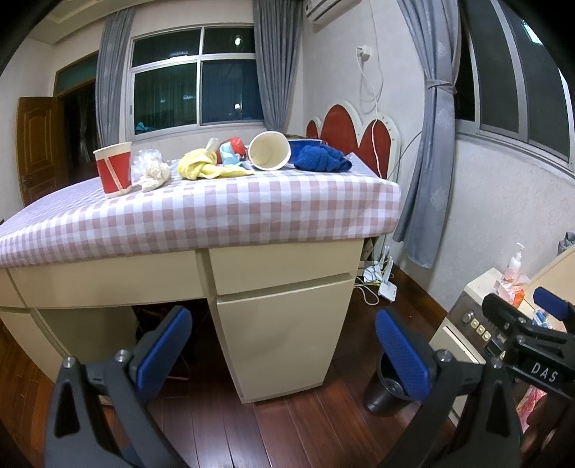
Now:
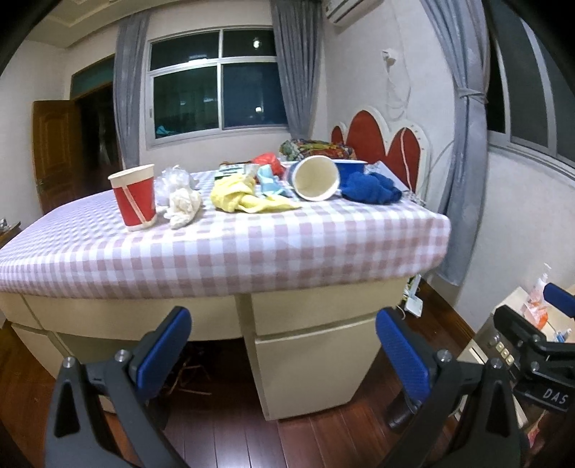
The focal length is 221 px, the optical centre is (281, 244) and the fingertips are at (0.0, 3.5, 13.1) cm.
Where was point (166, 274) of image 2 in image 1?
[136, 229]
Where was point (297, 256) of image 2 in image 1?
[246, 210]
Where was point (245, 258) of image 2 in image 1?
[201, 212]
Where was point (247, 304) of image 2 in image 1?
[207, 262]
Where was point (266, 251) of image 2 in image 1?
[218, 205]
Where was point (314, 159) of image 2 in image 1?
[268, 134]
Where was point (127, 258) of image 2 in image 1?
[104, 217]
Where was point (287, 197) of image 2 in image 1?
[244, 167]
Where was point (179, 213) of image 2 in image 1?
[150, 179]
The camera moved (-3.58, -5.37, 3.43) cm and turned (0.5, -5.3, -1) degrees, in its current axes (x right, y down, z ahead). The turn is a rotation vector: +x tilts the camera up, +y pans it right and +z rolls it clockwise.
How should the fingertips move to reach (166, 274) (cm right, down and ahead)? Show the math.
Match in image 1: (136, 229)
Lens distortion: too large to triangulate
Estimated depth ~ 21.9 cm
Right of the camera ~ -12.7 cm
Down from the camera ~ 3.3 cm
From the fingertips = (right, down, depth) - fingertips = (-12.7, 3.3, 21.9) - (0.0, 3.5, 13.1) = (-12.7, -0.2, 8.8) cm
Between the fingers? no
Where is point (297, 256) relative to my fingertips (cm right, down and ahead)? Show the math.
Match in image 1: (246, 210)
Lens distortion: small
Without the rotation = (246, 210) rotated by (-0.5, 5.3, 1) degrees = (267, 212)
Shift in y = 212 - 256 = -44 px
Pixels from centre = 212 - 244 = -32 px
Depth = (focal length * move down - pixels from centre * move ahead) / shift = (221 * (-5.37) - (-32) * 3.43) / (-44) = (-1186.77 - (-109.76)) / (-44) = -1077.01 / (-44) = 24.5 cm
Right of the camera = (x - centre x) * depth / focal length = (297 - 281) * 24.5 / 221 = 1.8 cm
Down from the camera = (y - centre y) * depth / focal length = (256 - 244) * 24.5 / 221 = 1.3 cm
From the fingertips = (right, down, depth) - fingertips = (1.8, 1.3, 24.5) - (0.0, 3.5, 13.1) = (1.8, -2.2, 11.4) cm
Between the fingers? no
